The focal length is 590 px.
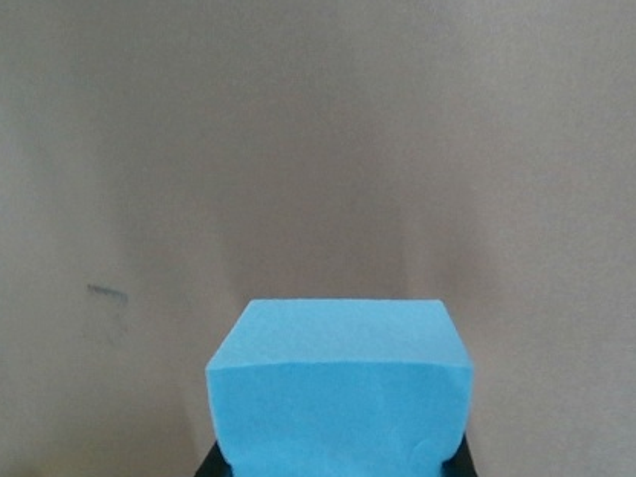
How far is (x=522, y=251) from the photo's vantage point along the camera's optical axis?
0.215 metres

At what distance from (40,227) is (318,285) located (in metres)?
0.129

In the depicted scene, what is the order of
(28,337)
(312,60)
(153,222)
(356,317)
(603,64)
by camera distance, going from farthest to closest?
(28,337), (153,222), (312,60), (603,64), (356,317)

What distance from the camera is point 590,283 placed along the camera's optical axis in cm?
20.8

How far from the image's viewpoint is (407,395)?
0.127 metres

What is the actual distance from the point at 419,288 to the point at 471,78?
8.2 cm

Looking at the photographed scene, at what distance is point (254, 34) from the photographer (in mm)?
242

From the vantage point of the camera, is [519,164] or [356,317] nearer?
[356,317]

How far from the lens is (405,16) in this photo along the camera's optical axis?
224mm

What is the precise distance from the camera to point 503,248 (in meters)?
0.217

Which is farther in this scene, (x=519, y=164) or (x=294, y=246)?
(x=294, y=246)

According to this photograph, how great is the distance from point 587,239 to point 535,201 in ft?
0.077

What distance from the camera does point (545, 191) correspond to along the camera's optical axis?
0.695ft

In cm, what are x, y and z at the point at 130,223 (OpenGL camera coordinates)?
(-7.9, 0.6, -26.1)

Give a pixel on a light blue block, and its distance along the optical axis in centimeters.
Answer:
(340,376), 12.7 centimeters

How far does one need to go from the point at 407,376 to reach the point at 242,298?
131mm

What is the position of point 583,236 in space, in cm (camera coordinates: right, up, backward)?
(9.7, 0.1, -20.9)

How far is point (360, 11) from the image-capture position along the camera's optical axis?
22.9 cm
